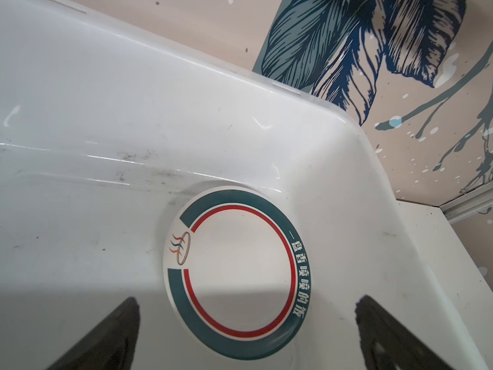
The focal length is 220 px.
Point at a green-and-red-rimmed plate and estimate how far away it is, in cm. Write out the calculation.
Position in the image: (233, 271)
Endpoints: (179, 316), (296, 231)
Apparent size = √((296 - 179)² + (316 - 231)²) = 145 px
True size ≈ 17.3 cm
Depth = focal length · true size / apparent size = 220 · 17.3 / 145 = 26.2 cm
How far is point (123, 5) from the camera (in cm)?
19.4
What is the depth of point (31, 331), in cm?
17.3
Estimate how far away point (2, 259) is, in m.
0.19
